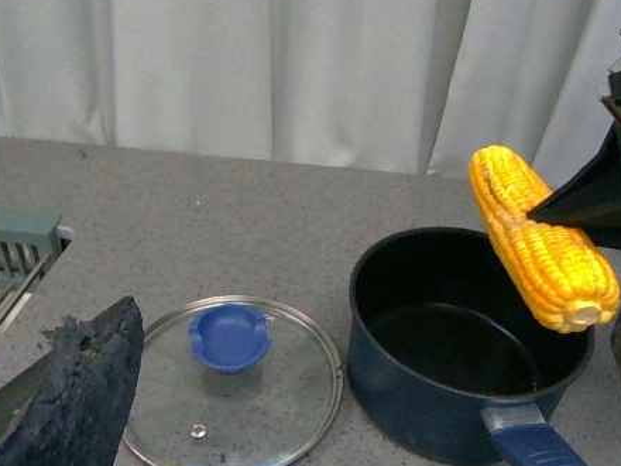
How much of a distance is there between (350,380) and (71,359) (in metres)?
0.370

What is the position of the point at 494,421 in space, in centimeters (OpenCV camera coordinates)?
(10.6, 10.8, 32.4)

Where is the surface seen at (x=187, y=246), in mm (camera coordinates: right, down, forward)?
(-124, 13, 571)

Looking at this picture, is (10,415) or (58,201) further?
(58,201)

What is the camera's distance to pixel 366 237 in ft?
1.960

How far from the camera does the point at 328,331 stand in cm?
48.3

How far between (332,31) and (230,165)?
0.205 metres

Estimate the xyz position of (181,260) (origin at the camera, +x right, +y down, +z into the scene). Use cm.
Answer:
(-12.5, 2.6, 55.2)

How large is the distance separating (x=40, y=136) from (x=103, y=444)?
2.435ft

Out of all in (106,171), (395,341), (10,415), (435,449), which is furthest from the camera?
(106,171)

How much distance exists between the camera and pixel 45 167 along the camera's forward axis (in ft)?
2.239

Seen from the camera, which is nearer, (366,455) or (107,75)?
(366,455)

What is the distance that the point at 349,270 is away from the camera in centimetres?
55.1

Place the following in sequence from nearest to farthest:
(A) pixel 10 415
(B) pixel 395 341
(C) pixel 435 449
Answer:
(A) pixel 10 415 → (C) pixel 435 449 → (B) pixel 395 341

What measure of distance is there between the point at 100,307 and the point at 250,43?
329mm

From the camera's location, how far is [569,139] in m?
0.661

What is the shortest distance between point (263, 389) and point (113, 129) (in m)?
0.446

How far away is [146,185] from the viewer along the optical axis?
2.162 feet

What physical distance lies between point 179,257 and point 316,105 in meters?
0.257

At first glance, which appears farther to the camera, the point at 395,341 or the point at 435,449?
the point at 395,341

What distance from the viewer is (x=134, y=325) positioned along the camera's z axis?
96 millimetres

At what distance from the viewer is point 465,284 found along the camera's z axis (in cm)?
48.1

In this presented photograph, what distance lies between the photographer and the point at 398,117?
26.19 inches
